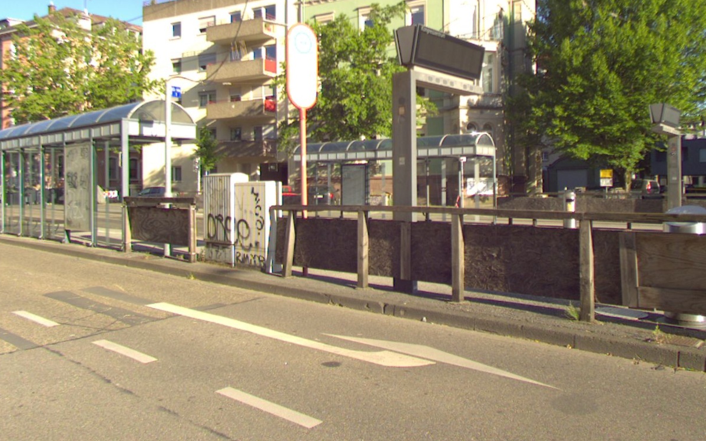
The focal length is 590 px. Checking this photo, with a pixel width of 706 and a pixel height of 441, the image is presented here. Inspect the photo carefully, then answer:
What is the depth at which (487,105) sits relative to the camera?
112 ft

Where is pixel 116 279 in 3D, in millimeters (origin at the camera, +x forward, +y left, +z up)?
(9277, 3664, -874)

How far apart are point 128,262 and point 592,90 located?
24.8 metres

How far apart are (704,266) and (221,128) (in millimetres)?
41372

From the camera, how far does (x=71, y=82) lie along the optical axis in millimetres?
45688

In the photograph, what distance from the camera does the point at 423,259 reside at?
6854 mm

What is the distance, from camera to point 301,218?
331 inches

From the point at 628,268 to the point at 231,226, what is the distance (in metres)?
5.92

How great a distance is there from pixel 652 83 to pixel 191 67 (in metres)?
32.3

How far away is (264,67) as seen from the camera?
131ft

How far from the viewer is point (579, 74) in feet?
94.6

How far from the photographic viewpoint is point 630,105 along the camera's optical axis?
28.3 meters

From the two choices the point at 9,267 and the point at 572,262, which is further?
the point at 9,267

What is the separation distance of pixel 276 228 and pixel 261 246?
0.34 metres

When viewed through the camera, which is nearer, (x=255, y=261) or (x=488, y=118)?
(x=255, y=261)

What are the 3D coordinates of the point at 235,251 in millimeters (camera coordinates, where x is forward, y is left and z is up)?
(9277, 1826, -465)

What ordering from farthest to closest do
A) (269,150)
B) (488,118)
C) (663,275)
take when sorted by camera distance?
(269,150) → (488,118) → (663,275)

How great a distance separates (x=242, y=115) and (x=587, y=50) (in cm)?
2292

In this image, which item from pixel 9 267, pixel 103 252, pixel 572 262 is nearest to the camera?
pixel 572 262

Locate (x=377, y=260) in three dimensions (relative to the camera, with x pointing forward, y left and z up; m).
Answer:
(7.31, -0.31, -0.48)

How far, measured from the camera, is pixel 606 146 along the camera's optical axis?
31674 mm

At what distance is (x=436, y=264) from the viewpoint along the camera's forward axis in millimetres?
6718

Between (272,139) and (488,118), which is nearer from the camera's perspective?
(488,118)
